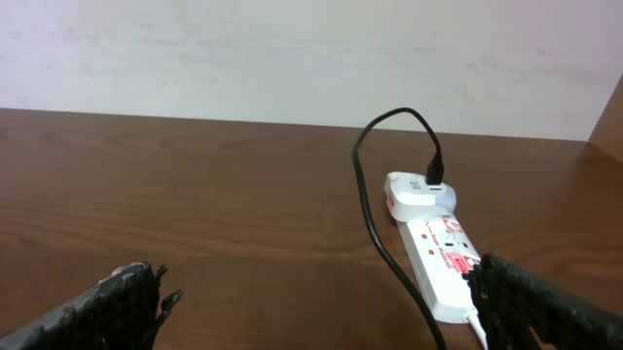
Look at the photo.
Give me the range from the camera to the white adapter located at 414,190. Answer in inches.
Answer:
Close to 14 inches.
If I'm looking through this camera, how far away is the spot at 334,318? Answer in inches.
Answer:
The depth is 11 inches.
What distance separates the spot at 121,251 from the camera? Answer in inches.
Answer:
Maybe 13 inches.
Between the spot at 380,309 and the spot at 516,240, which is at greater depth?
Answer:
The spot at 516,240 is the more distant one.
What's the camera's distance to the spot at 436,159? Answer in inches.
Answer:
The camera is 13 inches from the spot at 436,159.
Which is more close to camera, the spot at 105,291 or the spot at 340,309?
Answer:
The spot at 105,291 is nearer the lens.
